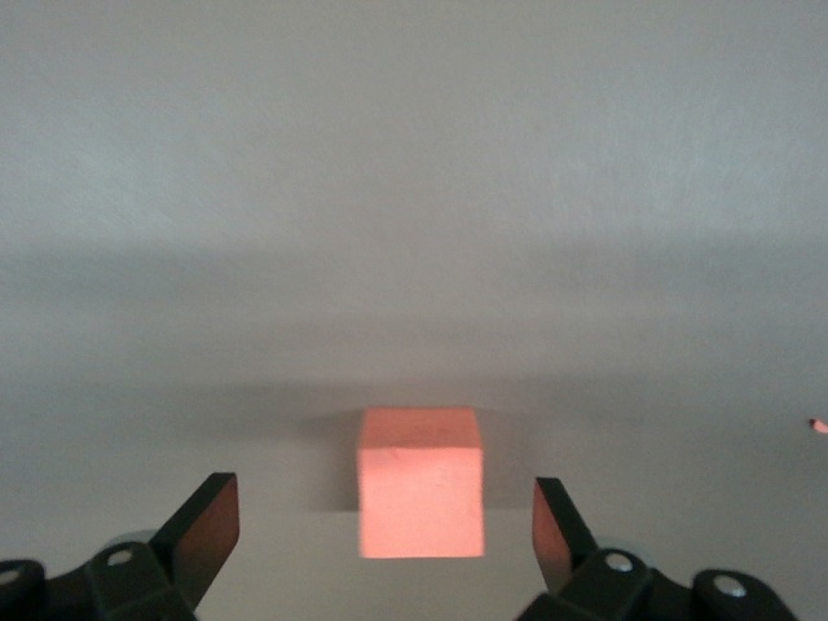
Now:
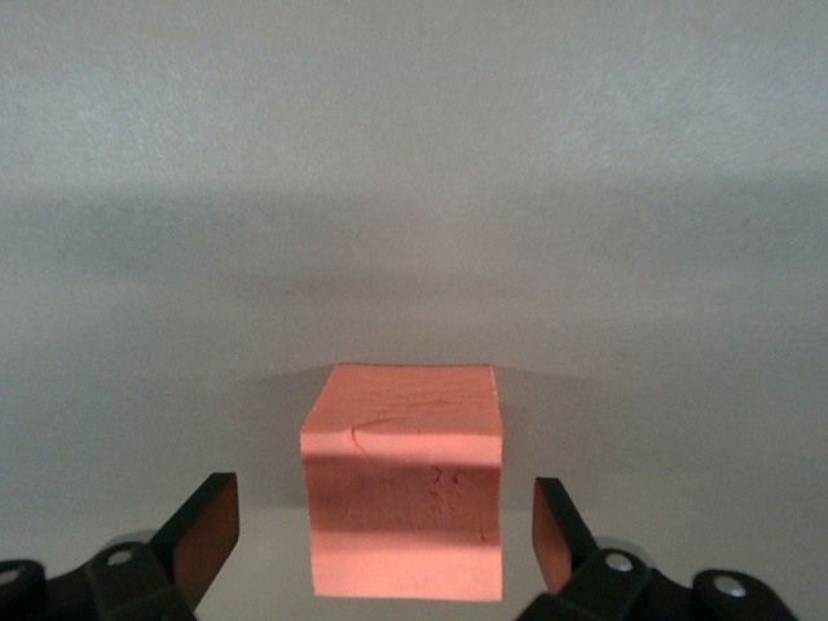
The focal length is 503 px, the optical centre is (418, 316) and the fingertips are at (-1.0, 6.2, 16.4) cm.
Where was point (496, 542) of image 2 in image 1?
[479, 517]
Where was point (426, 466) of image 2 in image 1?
[436, 468]
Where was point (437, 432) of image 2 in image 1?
[443, 447]
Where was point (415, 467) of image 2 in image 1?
[430, 469]
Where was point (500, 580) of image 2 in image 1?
[481, 542]
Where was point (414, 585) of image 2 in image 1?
[427, 548]
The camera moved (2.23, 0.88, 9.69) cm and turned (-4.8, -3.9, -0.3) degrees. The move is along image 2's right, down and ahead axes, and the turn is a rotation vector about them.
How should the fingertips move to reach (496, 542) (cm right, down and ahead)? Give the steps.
In image 1: (479, 517)
Lens distortion: small
Without the rotation = (479, 517) rotated by (4.8, 3.9, 0.3) degrees = (511, 472)
Shift in y = 472 - 542 = -70 px
Pixels from centre = 472 - 316 = 156 px
Depth = (focal length * move down - pixels from centre * move ahead) / shift = (503 * 0.88 - 156 * 9.69) / (-70) = (442.64 - 1511.64) / (-70) = -1069 / (-70) = 15.3 cm
Right of the camera = (x - centre x) * depth / focal length = (496 - 418) * 15.3 / 503 = 2.4 cm
Down from the camera = (y - centre y) * depth / focal length = (542 - 316) * 15.3 / 503 = 6.9 cm
Offset = (right, down, depth) - fingertips = (2.4, 6.9, 15.3) - (-1.0, 6.2, 16.4) = (3.4, 0.7, -1.1) cm
Would the fingertips close on that exact spot? maybe
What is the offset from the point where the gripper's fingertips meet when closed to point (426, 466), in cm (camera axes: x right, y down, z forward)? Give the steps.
In image 1: (436, 468)
Lens distortion: small
Without the rotation = (436, 468) rotated by (4.8, 3.9, 0.3) degrees = (469, 424)
Shift in x = 469 - 426 = 43 px
Pixels from centre = 469 - 418 = 51 px
Depth = (focal length * move right - pixels from centre * move ahead) / shift = (503 * 2.23 - 51 * 9.69) / 43 = (1121.69 - 494.19) / 43 = 627.5 / 43 = 14.6 cm
Right of the camera = (x - centre x) * depth / focal length = (426 - 418) * 14.6 / 503 = 0.2 cm
Down from the camera = (y - centre y) * depth / focal length = (466 - 316) * 14.6 / 503 = 4.4 cm
Offset = (right, down, depth) - fingertips = (0.2, 4.4, 14.6) - (-1.0, 6.2, 16.4) = (1.2, -1.8, -1.8) cm
Would the fingertips close on that exact spot? no
